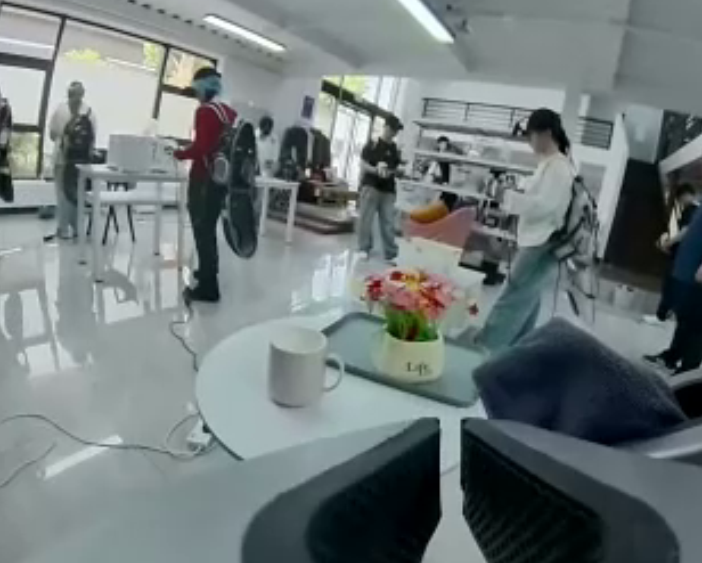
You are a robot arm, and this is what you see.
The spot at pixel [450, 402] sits 53.4 cm from the camera.
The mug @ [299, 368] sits 48.5 cm from the camera.
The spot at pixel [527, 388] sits 13.6 cm from the camera.
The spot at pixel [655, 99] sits 250.4 cm from the camera.
